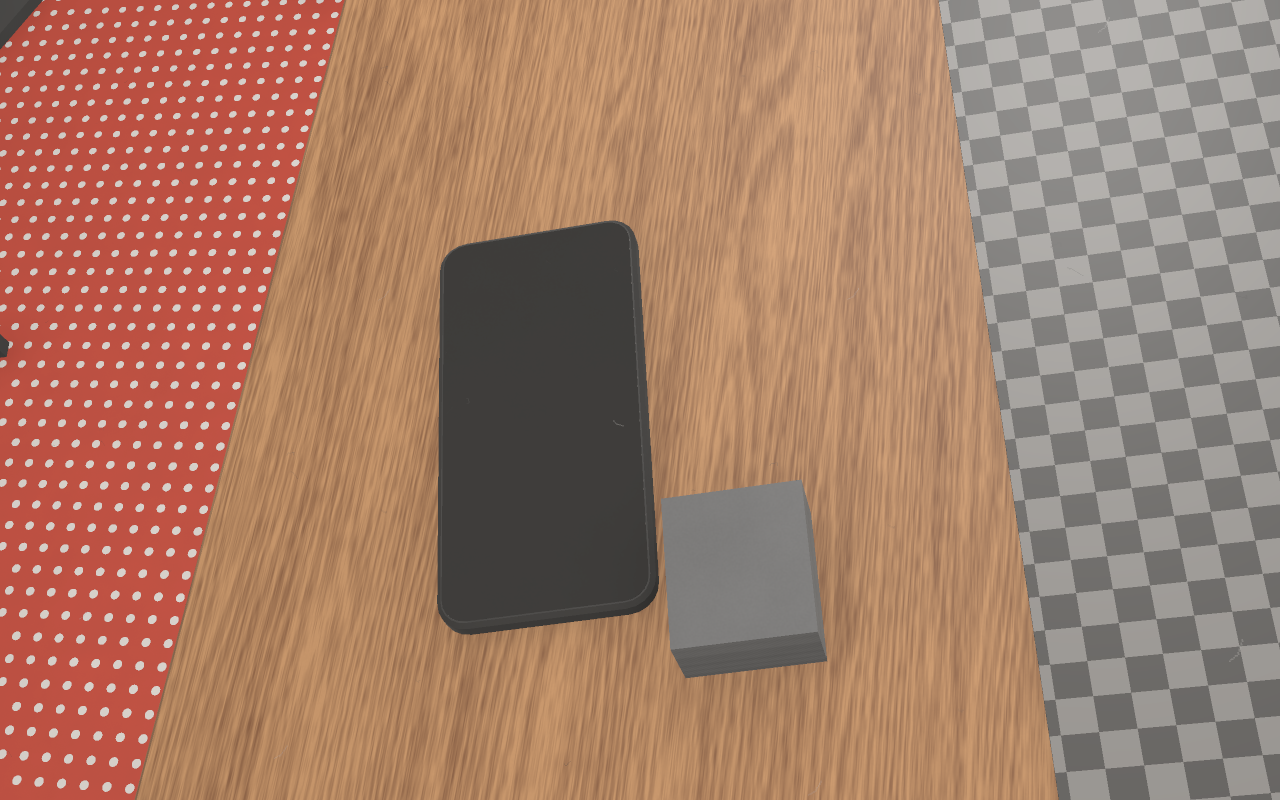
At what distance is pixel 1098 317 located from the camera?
1.791 feet

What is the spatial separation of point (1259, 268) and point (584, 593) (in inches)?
9.39

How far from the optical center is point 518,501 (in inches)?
21.69

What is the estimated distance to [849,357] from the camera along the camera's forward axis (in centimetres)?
56.1

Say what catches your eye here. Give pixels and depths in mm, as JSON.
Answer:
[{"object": "phone", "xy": [544, 432], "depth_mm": 561}]

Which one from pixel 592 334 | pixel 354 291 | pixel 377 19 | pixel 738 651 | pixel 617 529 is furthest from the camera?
pixel 377 19

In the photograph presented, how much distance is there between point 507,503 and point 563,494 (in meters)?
0.019

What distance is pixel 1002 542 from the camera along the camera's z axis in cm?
51.9

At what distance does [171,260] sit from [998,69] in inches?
39.37

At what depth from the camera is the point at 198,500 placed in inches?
52.30

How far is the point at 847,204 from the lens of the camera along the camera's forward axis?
59.0cm

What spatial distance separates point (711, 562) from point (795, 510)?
30 mm

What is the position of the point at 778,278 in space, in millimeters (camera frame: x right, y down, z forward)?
(47, -42, 581)

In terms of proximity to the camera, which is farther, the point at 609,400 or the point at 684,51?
the point at 684,51

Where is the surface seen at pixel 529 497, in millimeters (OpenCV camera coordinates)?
(-36, 32, 551)

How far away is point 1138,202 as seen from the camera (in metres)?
0.563

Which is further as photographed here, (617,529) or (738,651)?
(617,529)

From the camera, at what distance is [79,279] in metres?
1.462
